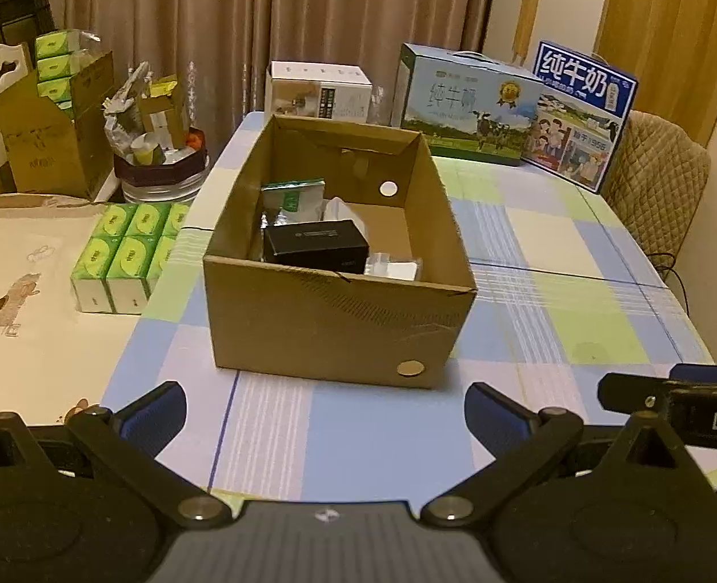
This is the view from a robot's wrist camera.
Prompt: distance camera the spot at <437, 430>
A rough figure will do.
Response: It's about 37cm away.

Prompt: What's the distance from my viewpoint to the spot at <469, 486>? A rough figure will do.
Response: The spot at <469, 486> sits about 7cm away.

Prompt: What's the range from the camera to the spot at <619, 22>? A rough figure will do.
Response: About 68cm.

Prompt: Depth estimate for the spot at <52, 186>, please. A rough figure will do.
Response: The depth is 99cm.

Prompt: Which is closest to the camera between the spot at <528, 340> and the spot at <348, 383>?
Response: The spot at <348, 383>, it seems.

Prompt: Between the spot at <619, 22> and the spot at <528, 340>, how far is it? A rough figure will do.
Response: Estimated: 81cm.

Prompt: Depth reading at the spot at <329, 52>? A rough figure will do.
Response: It's roughly 148cm from the lens.

